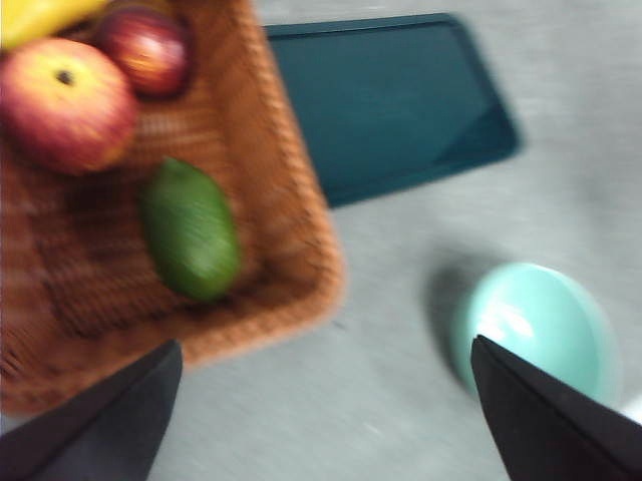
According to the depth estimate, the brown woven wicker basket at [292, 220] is 12 inches from the camera.
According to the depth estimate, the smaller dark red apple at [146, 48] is 11 inches from the camera.
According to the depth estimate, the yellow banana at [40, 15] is 11 inches from the camera.
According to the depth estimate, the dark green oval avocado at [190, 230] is 10 inches from the camera.
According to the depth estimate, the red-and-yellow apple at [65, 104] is 9 inches from the camera.
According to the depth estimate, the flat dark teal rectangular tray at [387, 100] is 16 inches from the camera.
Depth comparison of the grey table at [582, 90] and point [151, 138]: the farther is the grey table at [582, 90].
